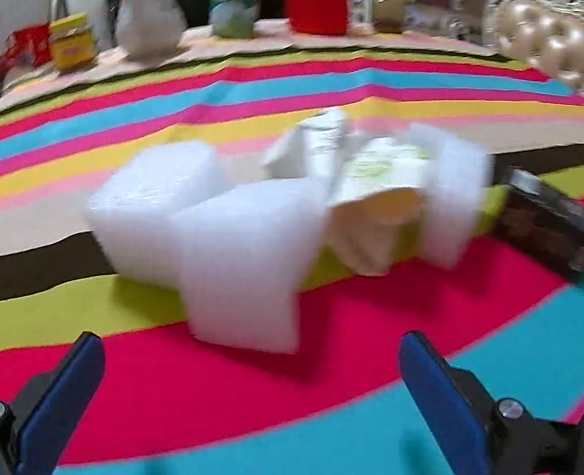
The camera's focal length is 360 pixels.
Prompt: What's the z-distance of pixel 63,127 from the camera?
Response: approximately 34.0 cm

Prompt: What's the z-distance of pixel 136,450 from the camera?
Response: approximately 12.1 cm

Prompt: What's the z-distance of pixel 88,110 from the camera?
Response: approximately 37.0 cm

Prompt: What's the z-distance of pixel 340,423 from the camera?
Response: approximately 13.7 cm

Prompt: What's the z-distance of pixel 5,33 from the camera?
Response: approximately 210.6 cm

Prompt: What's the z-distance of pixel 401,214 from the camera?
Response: approximately 17.3 cm

